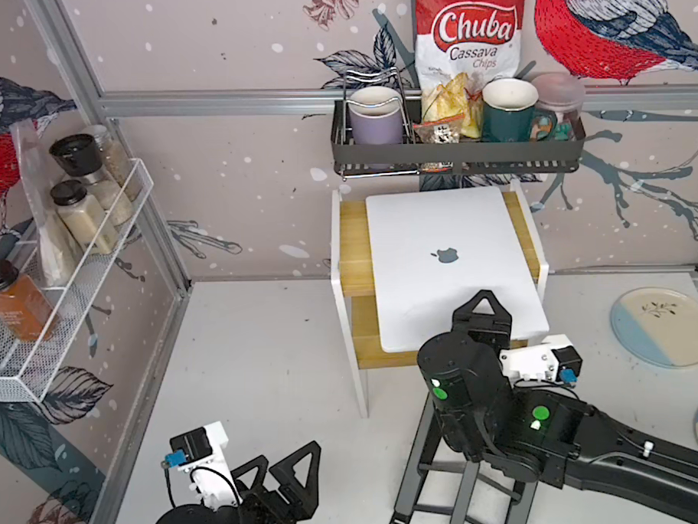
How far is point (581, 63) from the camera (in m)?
0.949
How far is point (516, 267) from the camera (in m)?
0.783
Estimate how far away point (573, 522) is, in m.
0.870
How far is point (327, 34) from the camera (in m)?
0.902
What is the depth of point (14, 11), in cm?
79.9
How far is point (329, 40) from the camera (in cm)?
90.8
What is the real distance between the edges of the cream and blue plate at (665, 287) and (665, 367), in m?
0.189
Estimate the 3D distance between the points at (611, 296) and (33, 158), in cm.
104.5
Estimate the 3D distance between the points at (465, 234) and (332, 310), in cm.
22.3
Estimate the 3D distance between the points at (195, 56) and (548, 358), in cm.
75.9
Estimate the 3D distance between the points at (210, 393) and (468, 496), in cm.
52.9
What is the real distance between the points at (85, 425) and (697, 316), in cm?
118.0
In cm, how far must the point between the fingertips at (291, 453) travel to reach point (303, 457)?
6.3
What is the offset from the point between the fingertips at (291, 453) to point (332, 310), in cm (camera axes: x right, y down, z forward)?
3.5, -17.6, 9.2
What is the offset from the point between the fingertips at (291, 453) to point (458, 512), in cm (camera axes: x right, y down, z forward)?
21.6, 13.3, 18.3
